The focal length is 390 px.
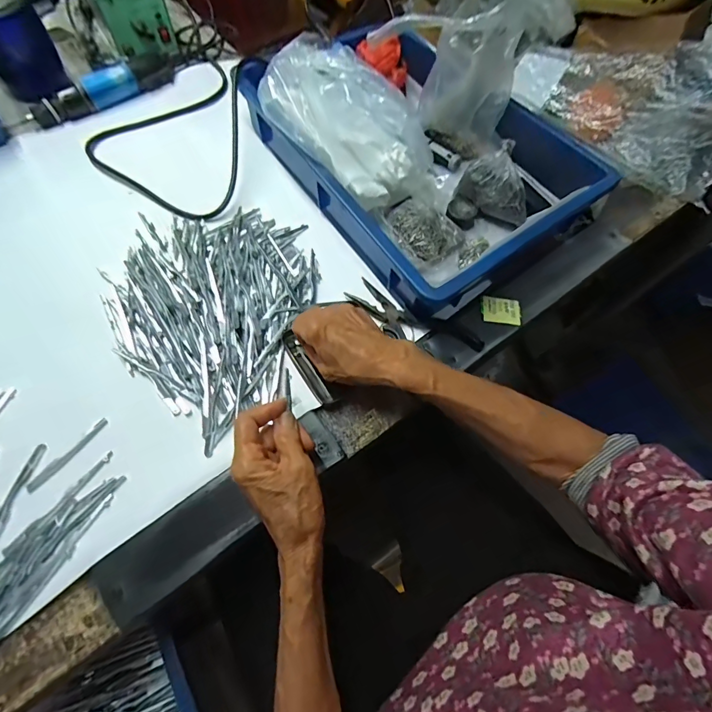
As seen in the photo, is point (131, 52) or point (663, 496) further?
point (131, 52)

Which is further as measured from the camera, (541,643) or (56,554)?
(56,554)

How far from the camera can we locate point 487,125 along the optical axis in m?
0.526

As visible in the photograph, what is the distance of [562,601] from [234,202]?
0.544 m

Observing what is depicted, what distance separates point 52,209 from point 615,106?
30.45 inches

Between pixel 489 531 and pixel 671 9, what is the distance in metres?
0.827

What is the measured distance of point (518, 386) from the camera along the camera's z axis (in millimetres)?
1191

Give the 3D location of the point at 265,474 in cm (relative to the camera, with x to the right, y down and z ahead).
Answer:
(-6.5, 8.5, 28.2)

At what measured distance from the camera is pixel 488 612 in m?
0.307

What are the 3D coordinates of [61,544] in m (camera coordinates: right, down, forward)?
(-0.242, 0.156, 0.323)

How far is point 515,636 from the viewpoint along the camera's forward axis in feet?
0.888

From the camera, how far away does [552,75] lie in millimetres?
606

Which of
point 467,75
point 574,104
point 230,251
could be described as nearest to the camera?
point 230,251

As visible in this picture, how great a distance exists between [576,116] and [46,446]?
2.594 feet

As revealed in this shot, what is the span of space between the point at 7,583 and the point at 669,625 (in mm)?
452

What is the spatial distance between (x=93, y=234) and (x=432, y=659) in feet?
1.857

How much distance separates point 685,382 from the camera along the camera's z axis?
4.069 ft

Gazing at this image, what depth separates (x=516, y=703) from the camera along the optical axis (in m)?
0.232

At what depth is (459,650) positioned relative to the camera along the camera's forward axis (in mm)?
298

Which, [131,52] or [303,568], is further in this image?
[131,52]

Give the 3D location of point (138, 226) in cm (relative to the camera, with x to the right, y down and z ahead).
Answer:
(-27.1, -16.2, 48.9)

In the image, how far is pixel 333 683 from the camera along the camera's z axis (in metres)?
0.281

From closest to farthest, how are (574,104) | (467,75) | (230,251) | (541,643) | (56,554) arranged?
(541,643) < (56,554) < (230,251) < (467,75) < (574,104)
